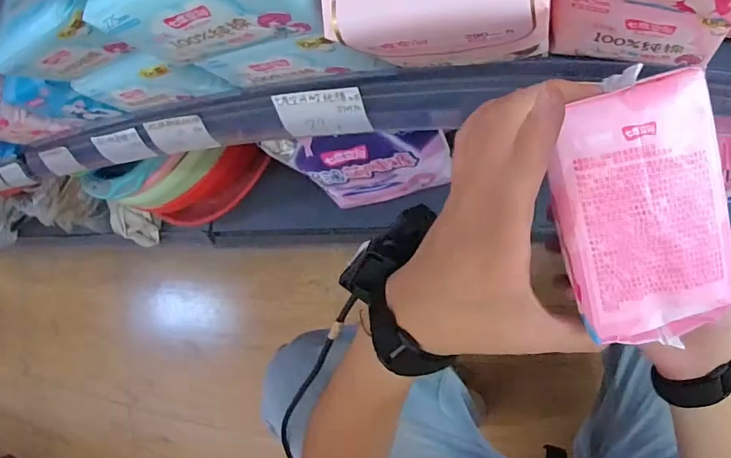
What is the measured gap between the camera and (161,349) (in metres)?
1.06

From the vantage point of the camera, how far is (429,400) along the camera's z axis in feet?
1.58

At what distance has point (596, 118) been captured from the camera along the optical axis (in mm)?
165

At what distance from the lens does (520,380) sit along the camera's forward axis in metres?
0.77

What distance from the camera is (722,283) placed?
15.9 centimetres

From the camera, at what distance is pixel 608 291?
0.574 ft

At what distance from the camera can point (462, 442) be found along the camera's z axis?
0.47 meters

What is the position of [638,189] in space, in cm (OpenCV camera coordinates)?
(9.8, -1.6, 16.3)

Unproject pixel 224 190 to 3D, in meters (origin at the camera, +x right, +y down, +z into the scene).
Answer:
(-0.230, -0.062, 0.778)

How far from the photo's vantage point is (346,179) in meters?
0.64

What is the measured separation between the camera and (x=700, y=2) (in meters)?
0.16

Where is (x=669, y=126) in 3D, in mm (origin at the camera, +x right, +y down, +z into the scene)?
(109, -40, 156)

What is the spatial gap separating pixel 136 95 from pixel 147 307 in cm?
89.2
